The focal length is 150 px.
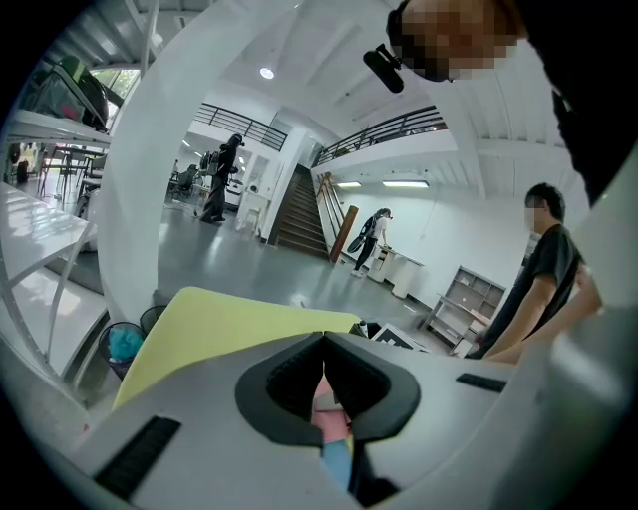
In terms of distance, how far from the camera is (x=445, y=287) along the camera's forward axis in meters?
2.220

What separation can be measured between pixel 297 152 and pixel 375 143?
2.148 metres

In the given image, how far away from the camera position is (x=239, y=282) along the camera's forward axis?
1.119 meters

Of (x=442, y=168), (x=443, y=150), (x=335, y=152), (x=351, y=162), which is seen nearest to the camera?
(x=443, y=150)

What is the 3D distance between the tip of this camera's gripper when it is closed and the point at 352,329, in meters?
0.234

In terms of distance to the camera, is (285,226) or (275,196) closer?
(275,196)

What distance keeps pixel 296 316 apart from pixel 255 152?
5.623 meters

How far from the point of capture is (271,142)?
13.813 feet

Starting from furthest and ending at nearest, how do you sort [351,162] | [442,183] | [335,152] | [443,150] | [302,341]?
[335,152] → [351,162] → [442,183] → [443,150] → [302,341]

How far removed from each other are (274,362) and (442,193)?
12.059 feet

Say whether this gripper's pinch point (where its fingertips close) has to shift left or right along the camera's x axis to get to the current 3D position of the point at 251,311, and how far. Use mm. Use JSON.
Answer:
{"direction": "left", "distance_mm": 192}

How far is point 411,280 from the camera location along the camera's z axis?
254.1cm

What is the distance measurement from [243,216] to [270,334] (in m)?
2.794

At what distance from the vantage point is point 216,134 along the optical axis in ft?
11.584

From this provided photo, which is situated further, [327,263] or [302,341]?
[327,263]

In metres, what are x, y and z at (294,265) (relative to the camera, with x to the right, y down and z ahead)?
(-0.355, 0.097, 1.975)

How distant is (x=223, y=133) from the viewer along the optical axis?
360.9cm

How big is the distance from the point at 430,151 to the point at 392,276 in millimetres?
2358

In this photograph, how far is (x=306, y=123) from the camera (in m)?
4.304

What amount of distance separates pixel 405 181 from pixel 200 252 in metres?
3.432

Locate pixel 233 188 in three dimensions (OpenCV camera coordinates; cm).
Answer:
(-254.9, -202.7, 382.0)

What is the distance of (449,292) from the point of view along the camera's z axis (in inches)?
80.61

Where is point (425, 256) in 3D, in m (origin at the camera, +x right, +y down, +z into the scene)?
(2.017, -0.033, 2.613)

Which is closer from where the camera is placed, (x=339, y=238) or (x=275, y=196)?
(x=275, y=196)

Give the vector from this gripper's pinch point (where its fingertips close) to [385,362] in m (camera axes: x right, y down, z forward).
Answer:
(0.023, -0.003, -0.049)

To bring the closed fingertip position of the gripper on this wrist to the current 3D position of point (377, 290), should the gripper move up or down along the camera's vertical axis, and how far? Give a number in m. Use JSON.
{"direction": "down", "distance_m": 0.496}

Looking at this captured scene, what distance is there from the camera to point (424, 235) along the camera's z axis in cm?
268.2
